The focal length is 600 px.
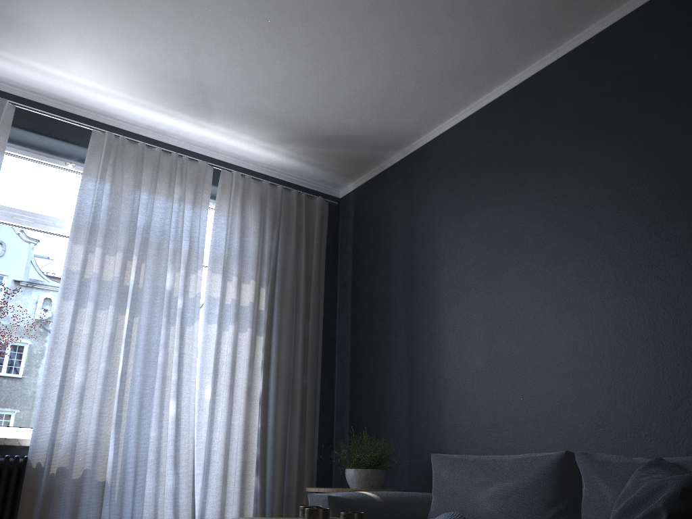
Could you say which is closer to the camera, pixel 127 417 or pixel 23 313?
pixel 127 417

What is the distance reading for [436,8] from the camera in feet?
10.3

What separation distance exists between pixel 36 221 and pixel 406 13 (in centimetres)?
266

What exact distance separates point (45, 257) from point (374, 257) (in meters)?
2.27

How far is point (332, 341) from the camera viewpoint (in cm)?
473

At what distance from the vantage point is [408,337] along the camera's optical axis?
4.02 metres

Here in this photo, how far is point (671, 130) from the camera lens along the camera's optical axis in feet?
9.03

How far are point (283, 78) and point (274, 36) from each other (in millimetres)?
378

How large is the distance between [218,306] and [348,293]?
112cm

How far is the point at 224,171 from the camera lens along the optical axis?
436cm

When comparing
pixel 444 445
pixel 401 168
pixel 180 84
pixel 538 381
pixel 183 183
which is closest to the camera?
pixel 538 381

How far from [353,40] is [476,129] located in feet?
3.34

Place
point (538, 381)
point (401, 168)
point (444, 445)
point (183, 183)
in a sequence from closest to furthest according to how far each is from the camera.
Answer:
1. point (538, 381)
2. point (444, 445)
3. point (183, 183)
4. point (401, 168)

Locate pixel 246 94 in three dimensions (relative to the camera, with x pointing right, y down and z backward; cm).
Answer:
(-64, -113, -389)

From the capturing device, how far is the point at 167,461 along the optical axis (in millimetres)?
3600

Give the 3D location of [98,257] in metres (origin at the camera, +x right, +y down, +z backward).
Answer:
(-1.53, -0.07, -3.70)

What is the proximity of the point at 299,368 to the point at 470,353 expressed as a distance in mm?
1291

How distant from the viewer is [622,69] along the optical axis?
304 centimetres

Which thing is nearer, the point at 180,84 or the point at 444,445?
the point at 444,445

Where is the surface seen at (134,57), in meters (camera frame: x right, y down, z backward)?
(-1.25, -1.26, -3.56)

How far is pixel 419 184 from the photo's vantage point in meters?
4.27

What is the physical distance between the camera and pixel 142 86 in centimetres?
383

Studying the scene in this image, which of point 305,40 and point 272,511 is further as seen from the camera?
point 272,511
